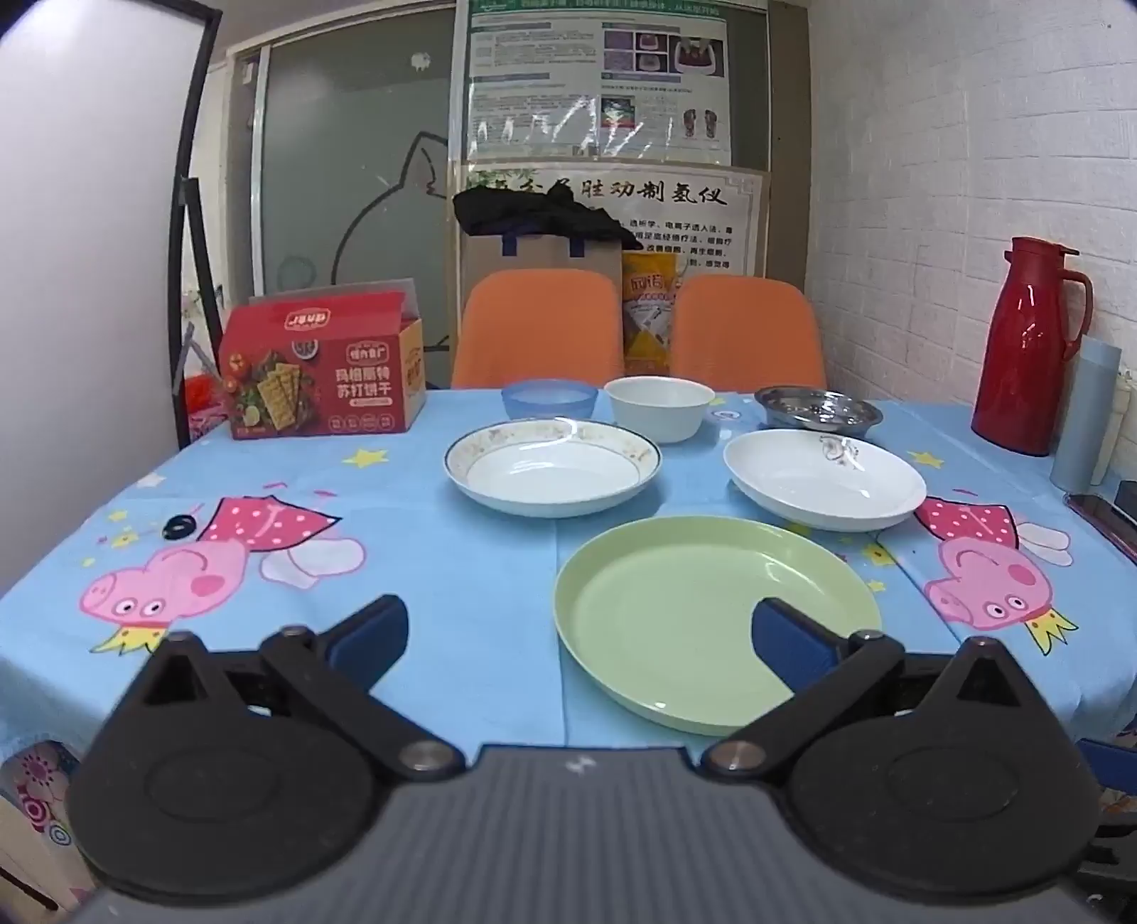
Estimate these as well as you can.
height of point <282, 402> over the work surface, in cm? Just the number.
4.1

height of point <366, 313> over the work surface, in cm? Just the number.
12.7

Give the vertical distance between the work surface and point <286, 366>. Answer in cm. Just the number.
8.1

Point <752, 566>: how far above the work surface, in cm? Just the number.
0.0

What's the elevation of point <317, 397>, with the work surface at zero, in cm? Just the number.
4.3

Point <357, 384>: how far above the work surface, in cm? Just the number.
5.5

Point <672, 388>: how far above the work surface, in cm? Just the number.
3.6

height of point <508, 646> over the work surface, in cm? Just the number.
0.0

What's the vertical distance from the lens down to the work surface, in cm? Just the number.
18.5

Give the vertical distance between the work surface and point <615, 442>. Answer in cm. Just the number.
1.6

